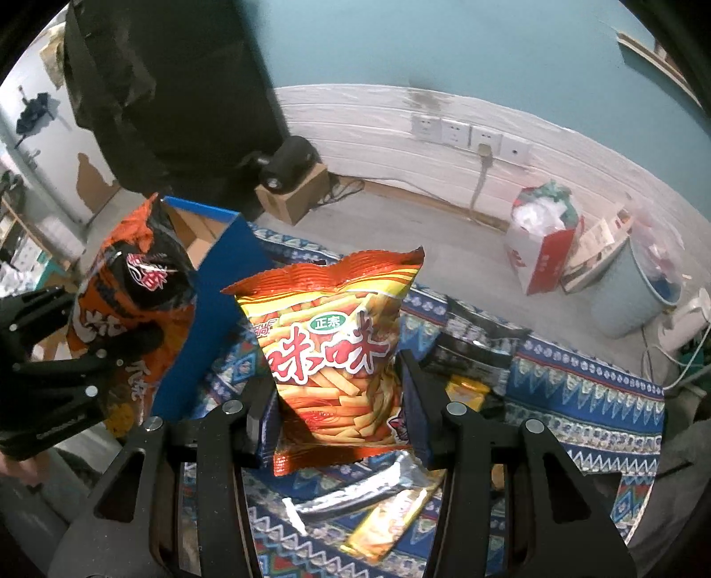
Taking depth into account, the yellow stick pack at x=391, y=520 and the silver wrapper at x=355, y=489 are 5 centimetres apart.
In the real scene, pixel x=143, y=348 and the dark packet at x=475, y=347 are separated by 27 centimetres, point to point.
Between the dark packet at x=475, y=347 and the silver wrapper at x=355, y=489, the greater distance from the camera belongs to the dark packet.
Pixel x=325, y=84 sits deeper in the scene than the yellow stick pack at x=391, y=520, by 49 centimetres.
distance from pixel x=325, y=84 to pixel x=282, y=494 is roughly 96 centimetres
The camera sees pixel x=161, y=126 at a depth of 53 centimetres.
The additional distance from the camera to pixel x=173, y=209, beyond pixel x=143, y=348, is 28 centimetres.
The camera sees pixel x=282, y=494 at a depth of 23 centimetres.
